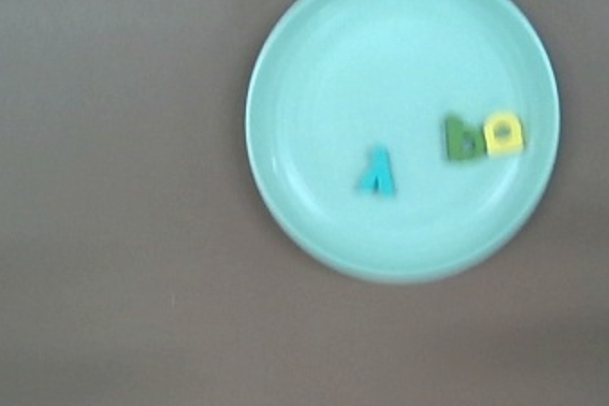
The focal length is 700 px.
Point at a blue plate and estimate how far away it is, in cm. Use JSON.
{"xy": [397, 45], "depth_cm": 44.2}
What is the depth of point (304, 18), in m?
0.43
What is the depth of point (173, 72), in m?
0.46
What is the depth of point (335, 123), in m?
0.46
